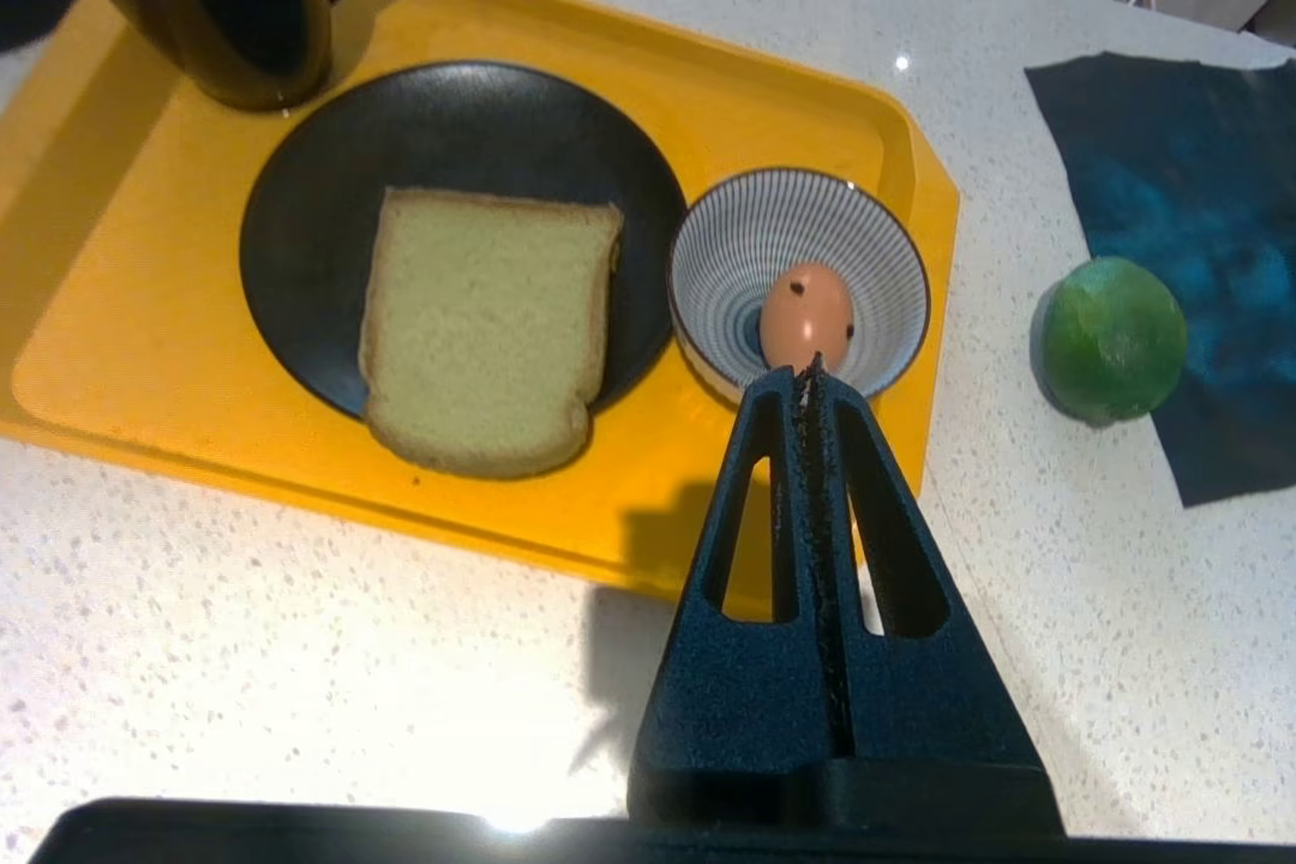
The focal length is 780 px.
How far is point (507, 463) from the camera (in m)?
0.310
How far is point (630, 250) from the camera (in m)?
0.367
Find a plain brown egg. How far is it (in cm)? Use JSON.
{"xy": [804, 313], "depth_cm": 33.2}
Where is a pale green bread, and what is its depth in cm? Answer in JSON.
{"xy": [490, 265], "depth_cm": 32.6}
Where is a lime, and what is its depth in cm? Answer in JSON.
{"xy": [1114, 322], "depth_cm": 34.6}
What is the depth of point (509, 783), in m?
0.310
